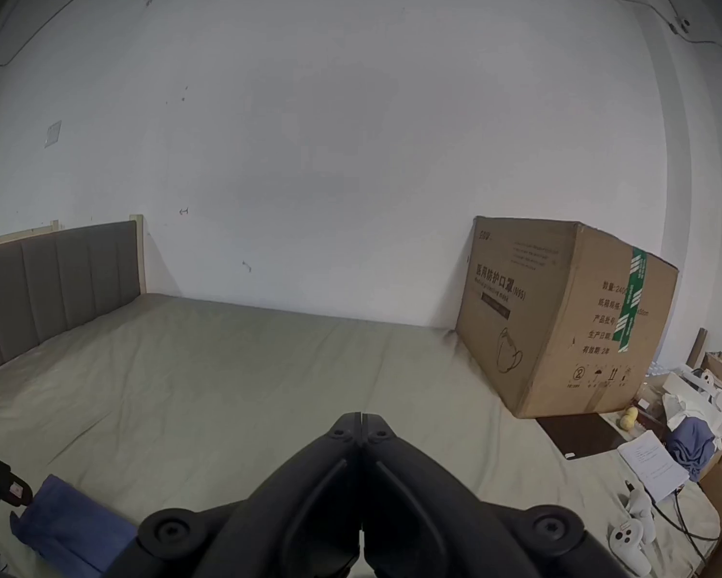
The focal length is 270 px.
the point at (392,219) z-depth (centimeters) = 106.0
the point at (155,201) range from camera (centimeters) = 101.9
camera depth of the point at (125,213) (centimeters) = 102.1
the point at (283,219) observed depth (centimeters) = 105.7
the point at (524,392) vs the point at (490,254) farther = point at (490,254)
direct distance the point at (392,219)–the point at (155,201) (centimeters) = 109.4
